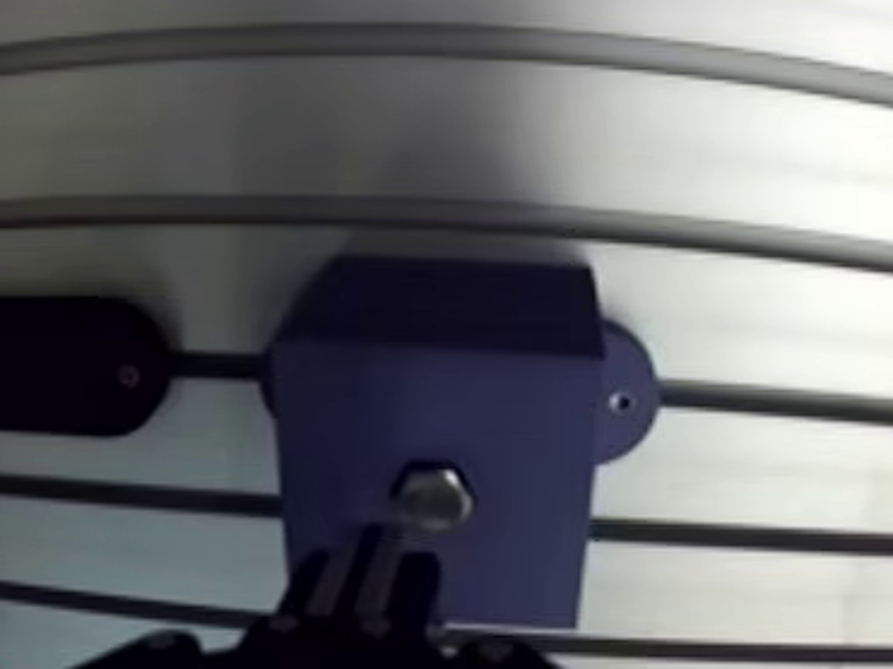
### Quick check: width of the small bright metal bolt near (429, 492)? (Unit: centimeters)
1.8 centimetres

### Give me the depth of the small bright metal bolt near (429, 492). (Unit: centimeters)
21.2 centimetres

